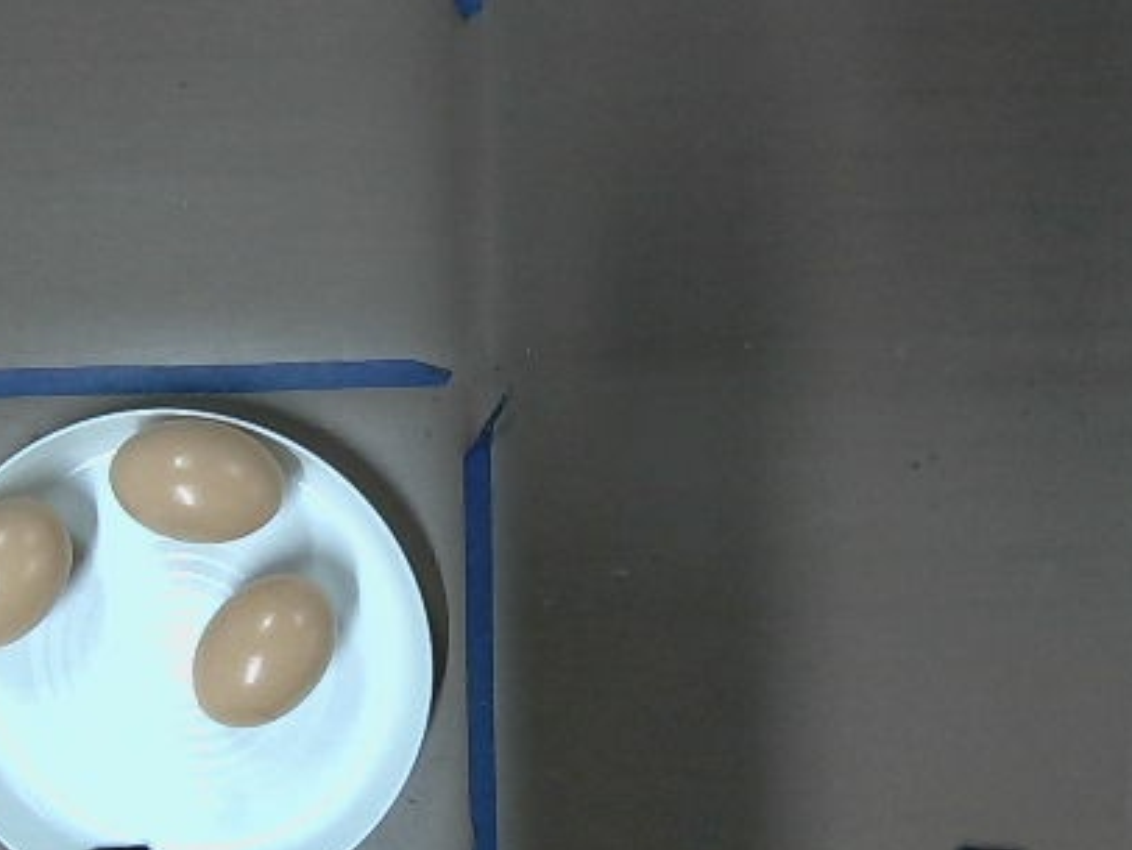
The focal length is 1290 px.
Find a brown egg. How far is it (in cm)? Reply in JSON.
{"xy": [263, 653], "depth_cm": 42.9}
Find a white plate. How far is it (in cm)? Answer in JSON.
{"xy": [71, 731], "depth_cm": 47.1}
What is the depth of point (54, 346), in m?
0.454
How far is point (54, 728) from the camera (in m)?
0.471
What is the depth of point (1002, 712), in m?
0.460
